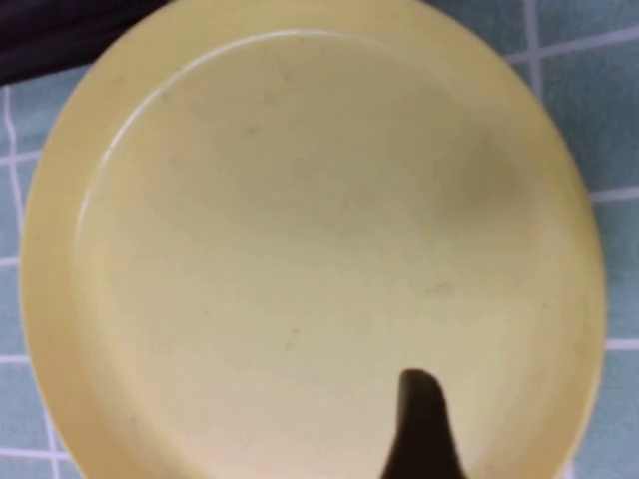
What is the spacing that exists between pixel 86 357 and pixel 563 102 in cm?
19.9

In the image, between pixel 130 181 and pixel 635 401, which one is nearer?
pixel 635 401

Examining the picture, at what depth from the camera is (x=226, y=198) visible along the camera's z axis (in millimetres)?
222

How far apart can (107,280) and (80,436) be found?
0.203 feet

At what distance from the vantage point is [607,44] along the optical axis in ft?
0.578

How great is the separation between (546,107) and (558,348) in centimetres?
7.3

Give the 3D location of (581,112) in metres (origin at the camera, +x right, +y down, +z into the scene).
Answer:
(0.080, -0.040, 0.180)

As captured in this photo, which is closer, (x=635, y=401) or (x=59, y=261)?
(x=635, y=401)

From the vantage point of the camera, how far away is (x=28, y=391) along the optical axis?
273 mm

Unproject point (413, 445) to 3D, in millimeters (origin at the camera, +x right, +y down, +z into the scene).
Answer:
(14, 28, 86)

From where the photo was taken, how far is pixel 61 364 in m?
0.244

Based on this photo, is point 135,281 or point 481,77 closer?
point 481,77

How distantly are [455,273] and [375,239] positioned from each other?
1.16 inches

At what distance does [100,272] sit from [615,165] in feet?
0.624

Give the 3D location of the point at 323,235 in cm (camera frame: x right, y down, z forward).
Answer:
(0.4, -0.4, 21.3)

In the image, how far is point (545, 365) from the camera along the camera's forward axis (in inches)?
7.37

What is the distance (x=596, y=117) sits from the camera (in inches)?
7.04

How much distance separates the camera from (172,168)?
229mm

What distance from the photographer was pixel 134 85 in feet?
0.740

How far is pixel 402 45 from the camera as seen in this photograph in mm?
192

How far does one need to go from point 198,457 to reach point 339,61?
15.9 centimetres
